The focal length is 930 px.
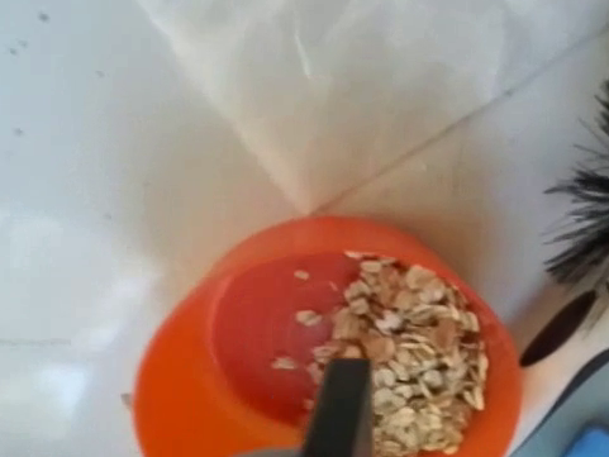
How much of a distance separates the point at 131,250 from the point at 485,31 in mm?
134

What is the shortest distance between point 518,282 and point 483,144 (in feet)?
0.176

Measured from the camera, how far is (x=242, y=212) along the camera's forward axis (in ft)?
1.019

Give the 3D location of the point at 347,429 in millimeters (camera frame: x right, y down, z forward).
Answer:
(6, 28, 130)

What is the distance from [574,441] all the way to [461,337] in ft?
0.278

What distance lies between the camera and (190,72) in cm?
29.3

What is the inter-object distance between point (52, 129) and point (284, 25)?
78 millimetres

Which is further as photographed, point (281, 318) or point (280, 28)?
point (281, 318)

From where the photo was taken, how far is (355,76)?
0.292 m

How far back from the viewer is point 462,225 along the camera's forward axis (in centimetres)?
31.1

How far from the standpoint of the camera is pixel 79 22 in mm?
288

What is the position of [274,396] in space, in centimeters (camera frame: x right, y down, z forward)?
(-1.0, 6.0, 33.4)

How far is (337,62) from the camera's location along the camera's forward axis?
0.290m

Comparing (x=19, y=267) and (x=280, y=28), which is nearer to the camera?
(x=280, y=28)

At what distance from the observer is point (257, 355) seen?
0.326 metres

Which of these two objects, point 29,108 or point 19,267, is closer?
point 29,108

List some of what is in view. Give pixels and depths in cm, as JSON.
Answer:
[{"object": "orange bowl", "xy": [181, 425], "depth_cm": 31.2}]

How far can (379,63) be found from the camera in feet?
0.952
